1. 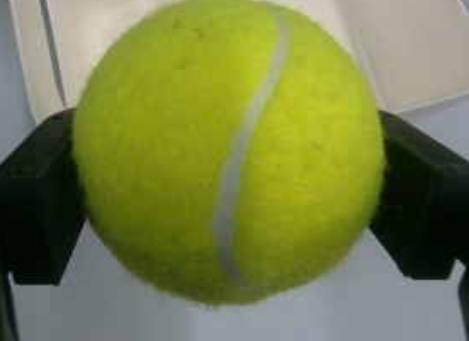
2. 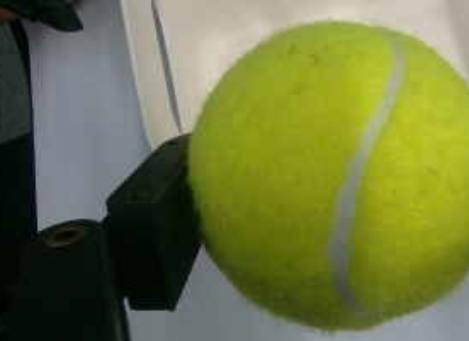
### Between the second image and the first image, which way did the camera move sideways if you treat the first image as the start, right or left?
left

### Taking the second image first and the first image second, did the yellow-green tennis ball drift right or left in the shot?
left

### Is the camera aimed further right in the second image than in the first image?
no

